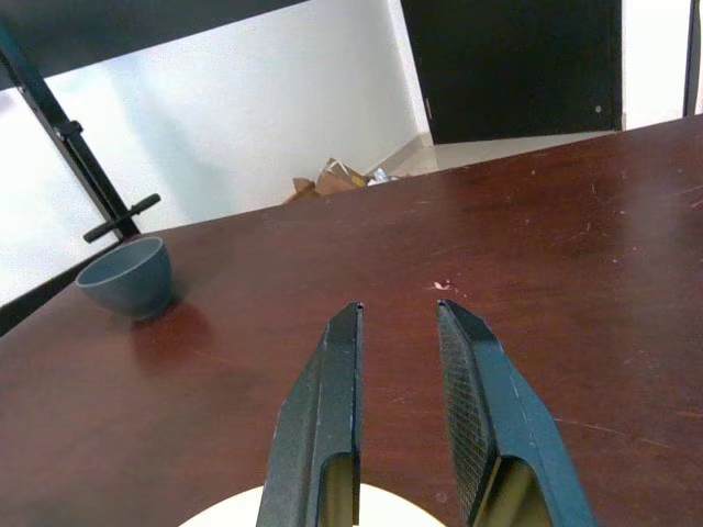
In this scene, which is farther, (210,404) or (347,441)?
(210,404)

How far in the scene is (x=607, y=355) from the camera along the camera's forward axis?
0.812 ft

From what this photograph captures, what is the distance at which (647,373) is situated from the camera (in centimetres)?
22.9

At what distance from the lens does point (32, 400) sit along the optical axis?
1.364 feet

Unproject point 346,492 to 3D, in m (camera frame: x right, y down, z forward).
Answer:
(0.000, 0.035, 0.064)

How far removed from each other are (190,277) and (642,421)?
0.481 metres

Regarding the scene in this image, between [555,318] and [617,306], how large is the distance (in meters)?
0.038

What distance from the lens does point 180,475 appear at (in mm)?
270

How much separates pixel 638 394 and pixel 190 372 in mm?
318

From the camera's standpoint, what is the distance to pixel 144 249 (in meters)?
0.523

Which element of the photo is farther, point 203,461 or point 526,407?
point 203,461

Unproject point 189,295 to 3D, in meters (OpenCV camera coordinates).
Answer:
(-0.183, 0.048, 0.504)

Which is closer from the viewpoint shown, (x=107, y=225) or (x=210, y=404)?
(x=210, y=404)

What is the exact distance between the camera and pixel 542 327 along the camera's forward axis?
28.3 cm

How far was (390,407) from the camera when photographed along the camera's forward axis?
26.6cm

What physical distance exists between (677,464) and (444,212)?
319mm

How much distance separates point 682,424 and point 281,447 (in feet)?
0.709

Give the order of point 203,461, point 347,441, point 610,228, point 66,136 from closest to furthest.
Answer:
point 347,441, point 203,461, point 610,228, point 66,136

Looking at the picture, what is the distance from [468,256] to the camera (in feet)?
1.262

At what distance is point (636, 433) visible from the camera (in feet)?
0.671

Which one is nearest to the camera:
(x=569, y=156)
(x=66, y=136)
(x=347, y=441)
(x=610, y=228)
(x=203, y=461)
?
(x=347, y=441)

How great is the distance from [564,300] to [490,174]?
0.841ft

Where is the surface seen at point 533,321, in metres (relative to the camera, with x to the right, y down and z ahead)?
(0.121, 0.044, 0.290)
